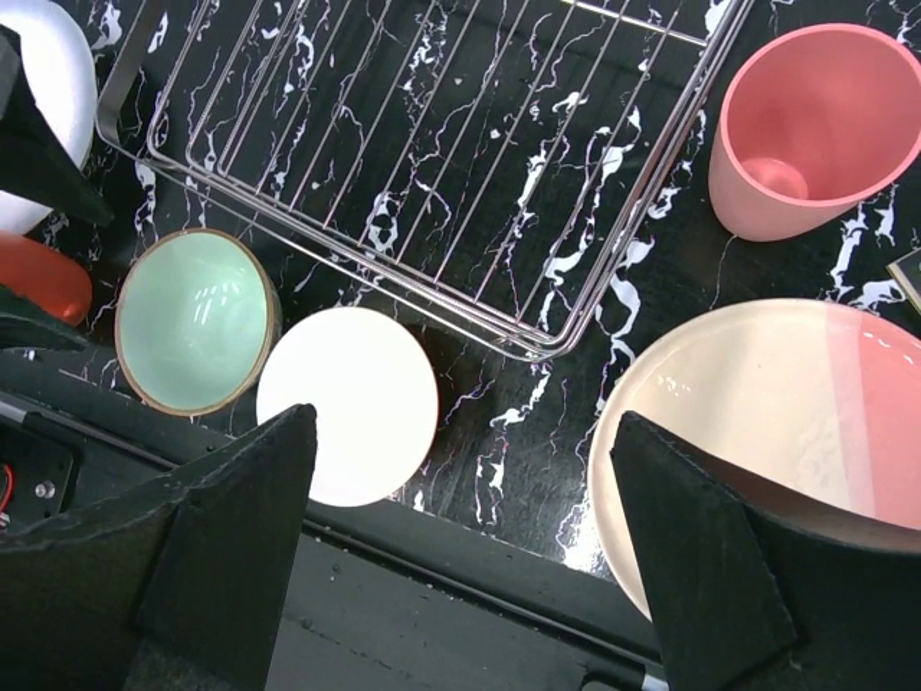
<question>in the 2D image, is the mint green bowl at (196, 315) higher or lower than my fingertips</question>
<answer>higher</answer>
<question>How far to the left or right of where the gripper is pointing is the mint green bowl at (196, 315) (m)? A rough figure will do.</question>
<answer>left: 0.19</answer>
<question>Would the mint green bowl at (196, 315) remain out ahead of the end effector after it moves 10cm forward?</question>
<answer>yes</answer>
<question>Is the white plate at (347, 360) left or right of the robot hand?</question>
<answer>left</answer>
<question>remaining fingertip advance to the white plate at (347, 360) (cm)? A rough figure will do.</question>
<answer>14</answer>
